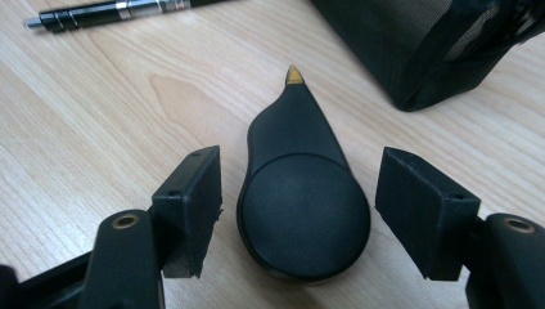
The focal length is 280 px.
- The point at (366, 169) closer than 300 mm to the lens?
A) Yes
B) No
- A) Yes
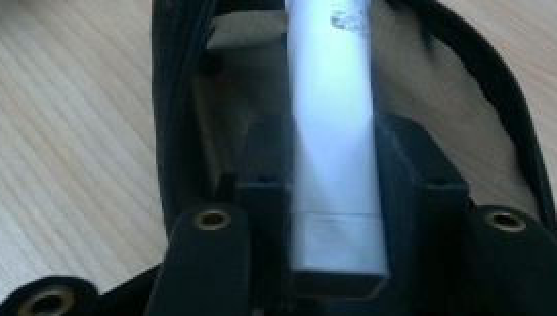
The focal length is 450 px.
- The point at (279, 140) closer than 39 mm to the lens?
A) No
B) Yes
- A) No
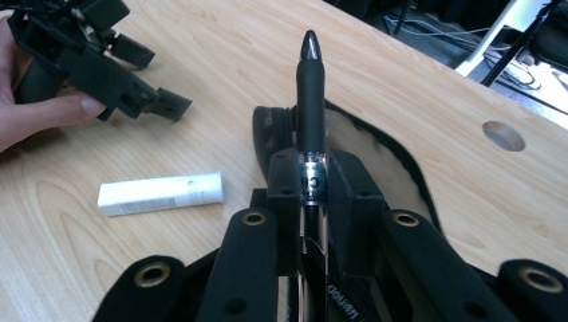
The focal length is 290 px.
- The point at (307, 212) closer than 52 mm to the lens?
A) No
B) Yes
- A) No
